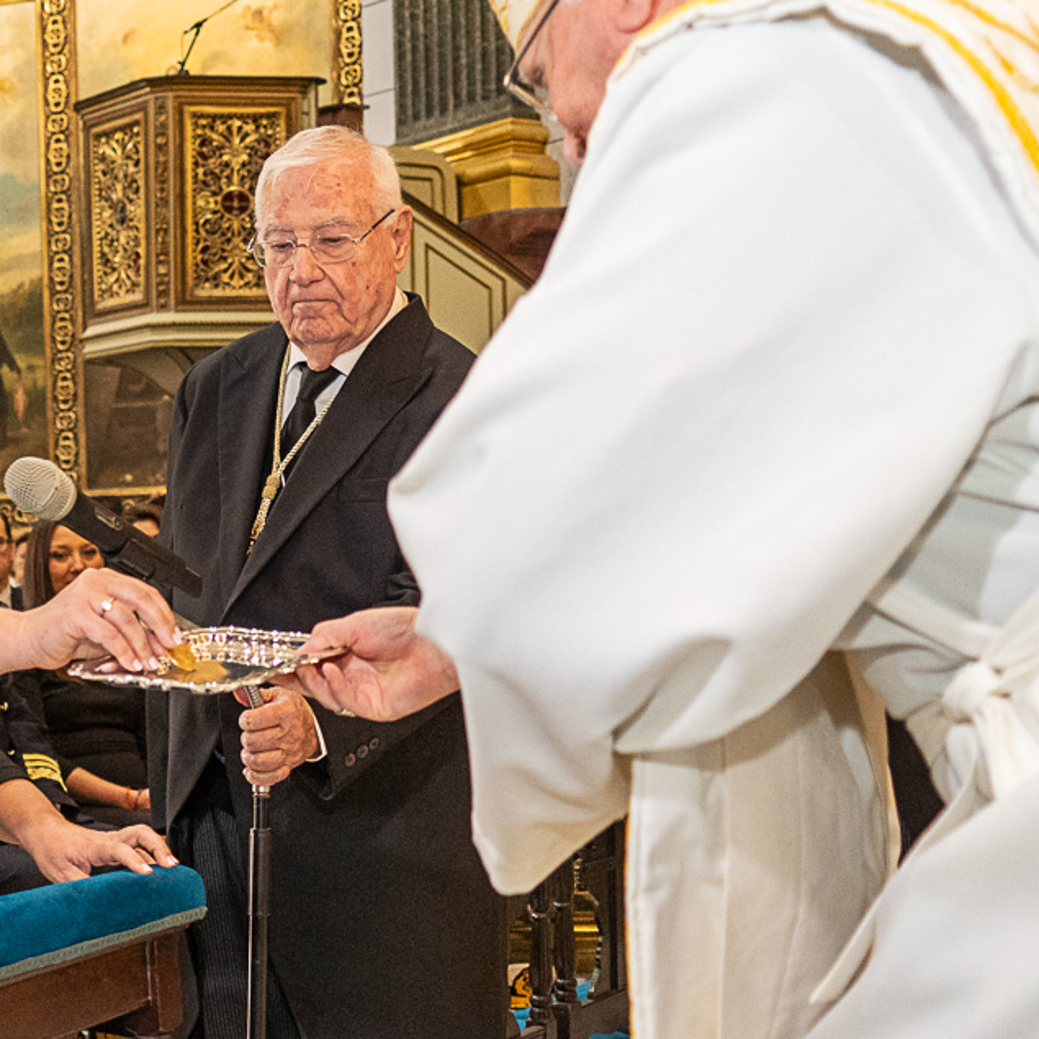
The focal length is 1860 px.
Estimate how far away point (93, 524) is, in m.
1.976
